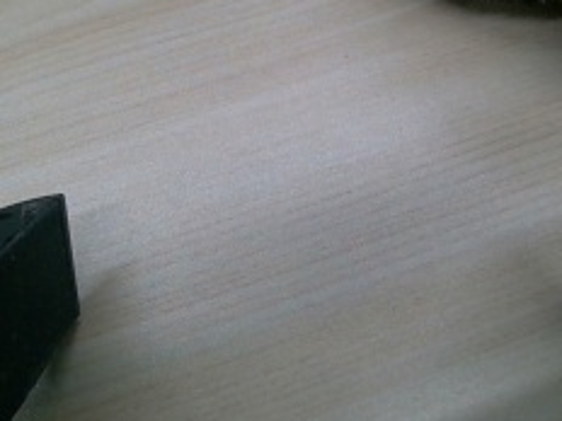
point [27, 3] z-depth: 12.7 cm
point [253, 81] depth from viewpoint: 11.7 cm
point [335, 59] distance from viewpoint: 11.9 cm
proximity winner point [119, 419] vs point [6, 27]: Point [119, 419]
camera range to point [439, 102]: 11.4 cm
